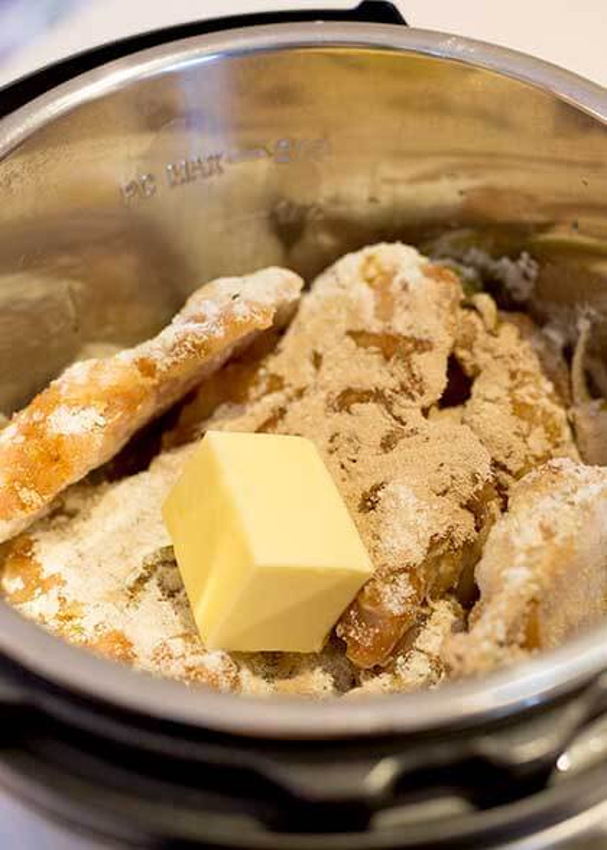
Width of the cube of butter at pixel (265, 544) greater than 2 cm? Yes or no?
Answer: Yes
Which is the closer of the two, the cube of butter at pixel (265, 544) or the breaded chicken piece at pixel (401, 424)?
Answer: The cube of butter
